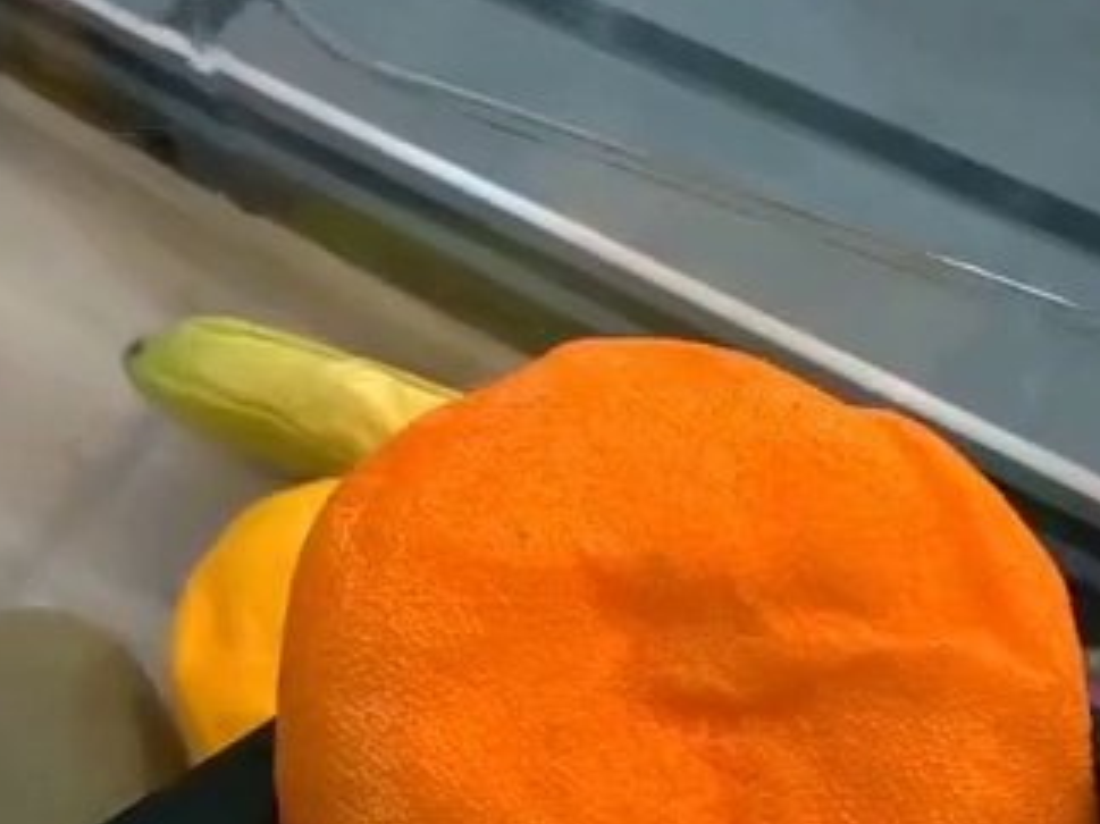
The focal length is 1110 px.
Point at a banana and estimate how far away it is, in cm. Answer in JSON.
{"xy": [253, 383], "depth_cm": 21.0}
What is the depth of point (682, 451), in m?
0.09
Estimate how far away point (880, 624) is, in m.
0.09
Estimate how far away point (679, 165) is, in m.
0.28
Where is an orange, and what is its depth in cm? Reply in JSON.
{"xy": [686, 757], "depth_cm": 8.1}
